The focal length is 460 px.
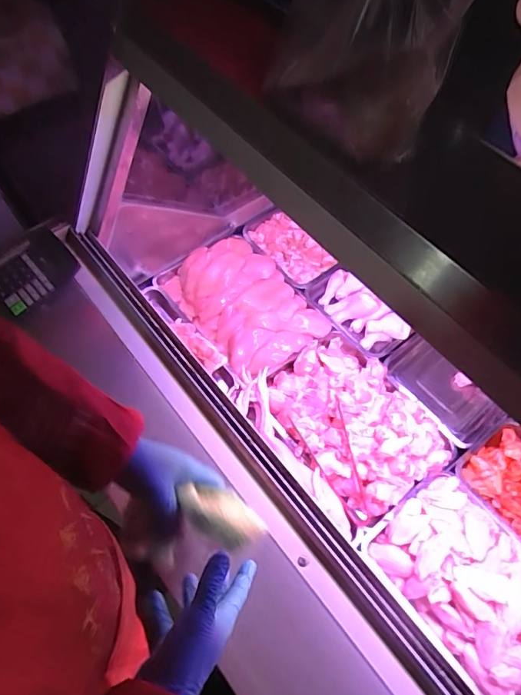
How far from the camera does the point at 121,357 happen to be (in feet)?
2.48

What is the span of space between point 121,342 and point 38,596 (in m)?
0.51

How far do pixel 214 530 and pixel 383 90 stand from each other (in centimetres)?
46.9

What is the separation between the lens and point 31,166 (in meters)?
1.40

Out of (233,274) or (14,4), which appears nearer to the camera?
(233,274)

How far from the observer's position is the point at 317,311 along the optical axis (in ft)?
3.50

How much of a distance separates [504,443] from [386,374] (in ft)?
0.91

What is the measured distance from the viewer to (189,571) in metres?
0.57

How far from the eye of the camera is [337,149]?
477 mm

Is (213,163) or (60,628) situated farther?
(213,163)

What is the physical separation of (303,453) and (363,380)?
20.5cm

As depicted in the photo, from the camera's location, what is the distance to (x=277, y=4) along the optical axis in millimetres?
605

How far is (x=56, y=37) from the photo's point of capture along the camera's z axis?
136.8 centimetres

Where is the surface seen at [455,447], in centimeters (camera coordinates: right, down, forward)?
(40.1, 20.5, 93.8)

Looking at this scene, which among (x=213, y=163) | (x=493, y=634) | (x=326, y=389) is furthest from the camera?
(x=213, y=163)

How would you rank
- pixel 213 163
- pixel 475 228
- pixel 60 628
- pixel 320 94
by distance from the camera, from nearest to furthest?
1. pixel 60 628
2. pixel 320 94
3. pixel 475 228
4. pixel 213 163

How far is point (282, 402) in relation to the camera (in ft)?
3.17

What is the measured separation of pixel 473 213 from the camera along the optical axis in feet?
1.68

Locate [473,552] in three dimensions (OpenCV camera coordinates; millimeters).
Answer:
(375, 361, 802)

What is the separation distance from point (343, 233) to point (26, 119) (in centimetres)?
130.5

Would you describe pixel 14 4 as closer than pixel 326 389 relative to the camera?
No

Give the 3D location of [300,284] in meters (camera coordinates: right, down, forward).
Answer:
(0.100, -0.157, 1.132)

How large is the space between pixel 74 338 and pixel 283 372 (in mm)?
433
